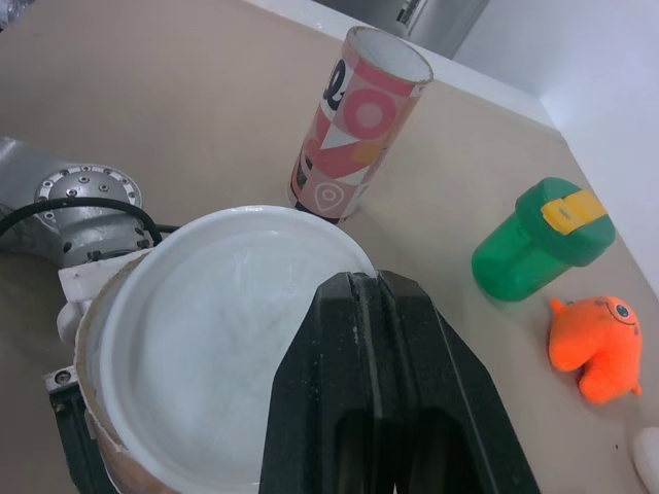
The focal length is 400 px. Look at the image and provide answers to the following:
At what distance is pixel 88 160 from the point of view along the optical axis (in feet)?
1.042

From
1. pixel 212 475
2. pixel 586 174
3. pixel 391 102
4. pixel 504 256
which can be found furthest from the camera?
pixel 586 174

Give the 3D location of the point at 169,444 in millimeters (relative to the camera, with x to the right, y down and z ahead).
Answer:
(-36, 43, 88)

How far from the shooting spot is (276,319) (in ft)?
0.349

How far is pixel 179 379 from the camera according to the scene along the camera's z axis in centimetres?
9.6

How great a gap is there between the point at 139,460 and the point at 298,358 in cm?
4.4

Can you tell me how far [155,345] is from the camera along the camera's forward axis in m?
0.097

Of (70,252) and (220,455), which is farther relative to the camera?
(70,252)

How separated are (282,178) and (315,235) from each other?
0.947 feet

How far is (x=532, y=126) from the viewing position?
72.0 centimetres

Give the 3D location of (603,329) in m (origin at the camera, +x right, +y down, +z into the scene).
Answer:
(0.245, 0.073, 0.366)

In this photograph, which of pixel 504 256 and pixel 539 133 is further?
pixel 539 133

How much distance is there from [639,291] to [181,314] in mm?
587

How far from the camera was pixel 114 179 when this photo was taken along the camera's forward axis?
25.0 centimetres

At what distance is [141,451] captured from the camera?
83 mm

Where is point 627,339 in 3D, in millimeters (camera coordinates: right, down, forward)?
(266, 81, 365)

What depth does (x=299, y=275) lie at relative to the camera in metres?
0.110

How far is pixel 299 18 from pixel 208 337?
25.03 inches

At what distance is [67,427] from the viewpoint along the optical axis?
184 mm

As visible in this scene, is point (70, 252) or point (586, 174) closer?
point (70, 252)

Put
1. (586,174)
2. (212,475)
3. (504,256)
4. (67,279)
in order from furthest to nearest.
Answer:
(586,174) > (504,256) > (67,279) > (212,475)

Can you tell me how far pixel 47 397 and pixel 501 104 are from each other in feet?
2.517

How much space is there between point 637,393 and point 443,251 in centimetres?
22.0
